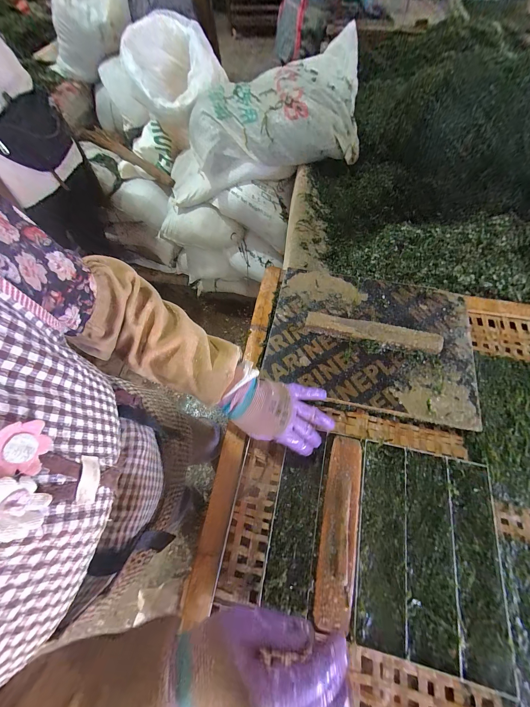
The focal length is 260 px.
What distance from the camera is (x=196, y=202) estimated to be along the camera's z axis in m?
1.105

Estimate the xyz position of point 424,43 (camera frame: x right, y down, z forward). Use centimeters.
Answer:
(67.5, -131.0, 108.5)

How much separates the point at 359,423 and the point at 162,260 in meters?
1.479

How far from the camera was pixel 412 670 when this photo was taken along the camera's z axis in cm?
31.6

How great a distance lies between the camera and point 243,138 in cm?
90.8

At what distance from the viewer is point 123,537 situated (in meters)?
0.316

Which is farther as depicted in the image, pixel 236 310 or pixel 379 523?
pixel 236 310

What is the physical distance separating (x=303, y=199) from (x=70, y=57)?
133.0 centimetres

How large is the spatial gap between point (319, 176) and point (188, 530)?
154.4 centimetres

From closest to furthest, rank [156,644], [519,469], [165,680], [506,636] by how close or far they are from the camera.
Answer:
[165,680], [156,644], [506,636], [519,469]

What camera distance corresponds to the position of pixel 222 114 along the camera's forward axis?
89.5cm

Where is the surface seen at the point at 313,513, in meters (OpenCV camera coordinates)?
(0.070, 0.234, 0.374)

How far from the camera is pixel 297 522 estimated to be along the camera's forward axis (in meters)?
0.371

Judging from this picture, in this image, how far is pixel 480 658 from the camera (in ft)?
1.015

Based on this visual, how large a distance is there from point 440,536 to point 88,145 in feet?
6.315

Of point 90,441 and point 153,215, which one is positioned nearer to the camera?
point 90,441

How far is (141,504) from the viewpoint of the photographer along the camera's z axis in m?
0.344

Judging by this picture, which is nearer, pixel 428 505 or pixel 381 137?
pixel 428 505

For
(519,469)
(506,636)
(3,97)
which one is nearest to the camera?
(506,636)

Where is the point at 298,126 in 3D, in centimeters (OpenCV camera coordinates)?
(11.0, -75.2, 85.2)

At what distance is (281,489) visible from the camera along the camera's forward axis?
391mm

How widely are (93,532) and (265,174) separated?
1182 millimetres

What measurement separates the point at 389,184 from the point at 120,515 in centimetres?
100.6
